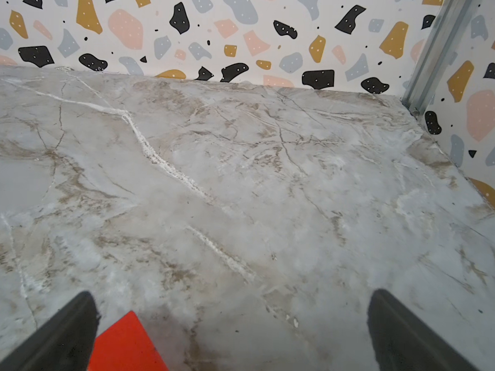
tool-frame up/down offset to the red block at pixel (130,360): down by 6.7 centimetres
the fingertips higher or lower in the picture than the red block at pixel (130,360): higher
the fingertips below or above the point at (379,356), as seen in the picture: above
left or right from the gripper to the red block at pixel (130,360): left
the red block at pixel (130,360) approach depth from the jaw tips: 2.0 centimetres
